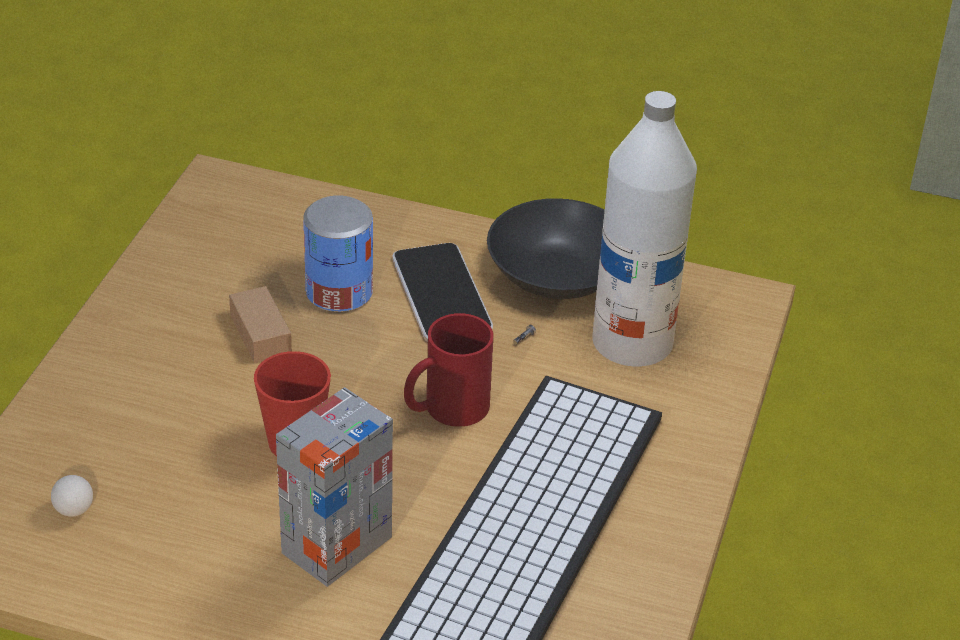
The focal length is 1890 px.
distance the ball at pixel column 72, row 495 to the bottle at pixel column 644, row 238 ... 0.6 m
depth order the ball at pixel column 72, row 495 vs the bowl at pixel column 549, row 246 - farther ... The bowl
the bottle at pixel column 644, row 238 depth (from camera) ... 1.9 m
distance from camera to the keyboard at pixel column 529, row 519 ... 1.8 m
measured depth of point column 478, row 629 ... 1.7 m
point column 325, row 451 depth value ... 1.7 m
camera depth of point column 570, row 237 ... 2.2 m
3D dist the keyboard at pixel column 529, row 519 to the bowl at pixel column 549, row 246 ... 0.4 m
